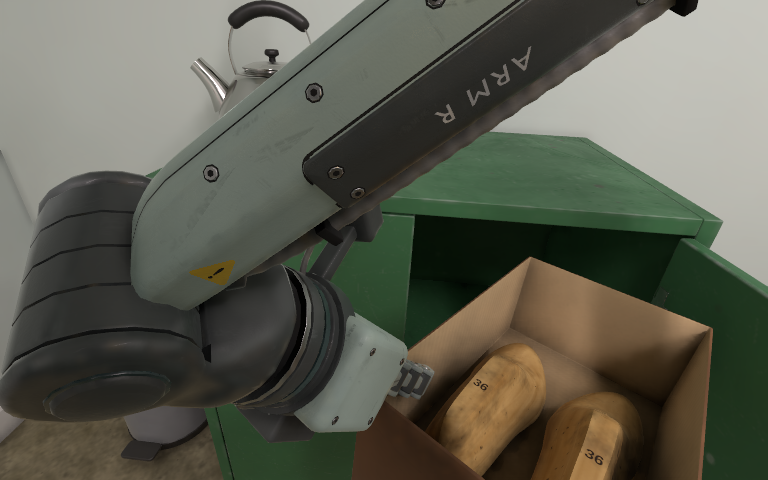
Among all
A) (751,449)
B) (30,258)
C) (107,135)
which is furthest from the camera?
(107,135)

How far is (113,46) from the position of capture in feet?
2.915

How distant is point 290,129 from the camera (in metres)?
0.085

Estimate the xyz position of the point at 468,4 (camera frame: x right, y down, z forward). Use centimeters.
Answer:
(1.7, -4.7, 7.6)

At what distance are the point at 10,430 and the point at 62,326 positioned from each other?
1.556 m

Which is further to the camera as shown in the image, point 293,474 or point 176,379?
point 293,474

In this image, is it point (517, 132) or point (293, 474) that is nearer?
point (293, 474)

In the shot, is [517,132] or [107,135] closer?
[517,132]

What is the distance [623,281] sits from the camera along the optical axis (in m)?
0.624

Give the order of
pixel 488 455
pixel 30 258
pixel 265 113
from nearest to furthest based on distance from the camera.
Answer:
pixel 265 113
pixel 30 258
pixel 488 455

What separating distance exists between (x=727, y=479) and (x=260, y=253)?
0.558 metres

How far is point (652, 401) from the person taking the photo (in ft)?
1.413

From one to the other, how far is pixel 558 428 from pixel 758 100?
0.937 meters

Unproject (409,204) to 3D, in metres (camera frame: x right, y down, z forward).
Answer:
(0.033, -0.046, 0.491)

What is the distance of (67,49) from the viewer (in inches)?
35.51

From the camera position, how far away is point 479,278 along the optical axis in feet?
3.451

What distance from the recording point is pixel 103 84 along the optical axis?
93.3 centimetres

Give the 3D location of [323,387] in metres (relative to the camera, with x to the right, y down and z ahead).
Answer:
(-0.027, 0.065, 0.168)

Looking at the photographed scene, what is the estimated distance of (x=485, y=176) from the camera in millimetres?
576

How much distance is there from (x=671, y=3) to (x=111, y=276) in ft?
0.531

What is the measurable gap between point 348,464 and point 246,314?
2.516ft

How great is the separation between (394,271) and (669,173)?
0.783m

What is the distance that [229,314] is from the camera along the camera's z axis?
133 mm
